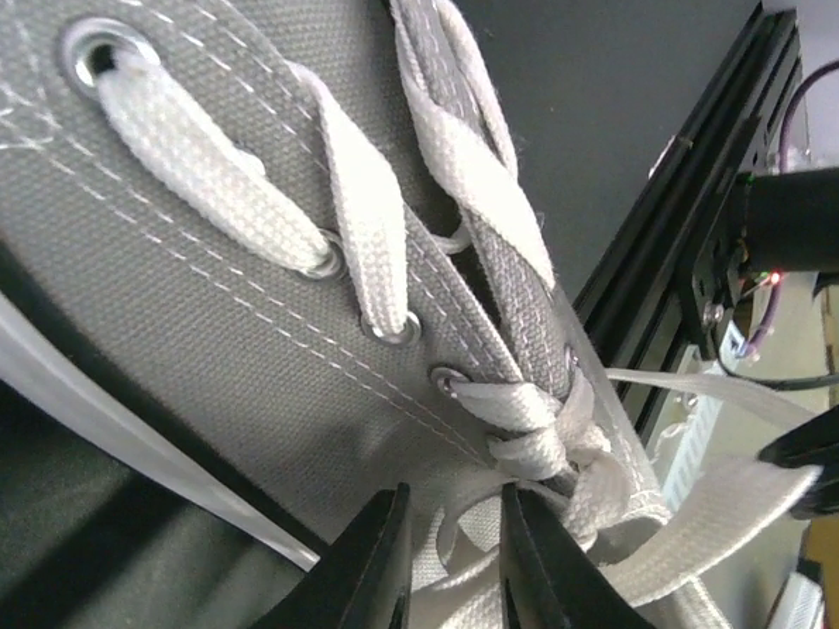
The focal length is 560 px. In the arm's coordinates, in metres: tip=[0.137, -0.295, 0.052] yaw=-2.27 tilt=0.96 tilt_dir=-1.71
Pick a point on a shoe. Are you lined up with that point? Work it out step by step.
Shoe: at (284, 292)
Spot straight below the gripper: (403, 503)
Gap right in the picture: about -0.027 m
Gap up in the picture: about 0.039 m
Picture right, in the arm's axes = (cos(yaw), sin(yaw)) = (cos(-2.27), sin(-2.27)) = (-0.644, -0.765)
Picture up, in the arm's axes = (-sin(yaw), cos(yaw)) = (0.765, -0.644)
Move = gap right * picture right + gap up * picture up = -0.027 * (-0.644, -0.765) + 0.039 * (0.765, -0.644) = (0.047, -0.004) m
Target = tip + move = (0.137, -0.295) + (0.047, -0.004) = (0.184, -0.299) m
Length of the move = sqrt(0.047^2 + (-0.004)^2) = 0.047 m
Lined up (within 0.02 m)? 0.047 >= 0.02, so no
